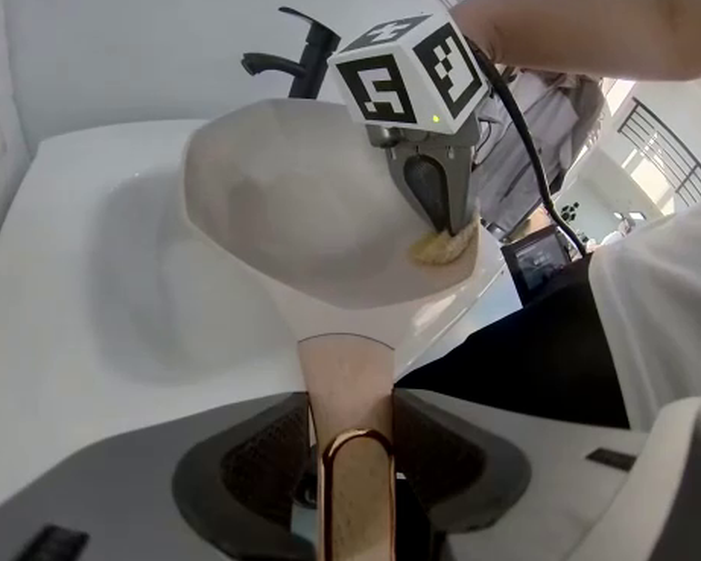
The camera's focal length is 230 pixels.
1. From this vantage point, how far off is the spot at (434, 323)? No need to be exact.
Roughly 23 cm.
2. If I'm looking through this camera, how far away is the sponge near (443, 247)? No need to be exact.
Roughly 23 cm.
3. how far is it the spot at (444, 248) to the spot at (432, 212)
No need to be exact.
Roughly 5 cm.
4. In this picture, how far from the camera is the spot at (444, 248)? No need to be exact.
Roughly 23 cm.
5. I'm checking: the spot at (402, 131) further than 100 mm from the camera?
Yes.
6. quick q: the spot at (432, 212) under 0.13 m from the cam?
No.
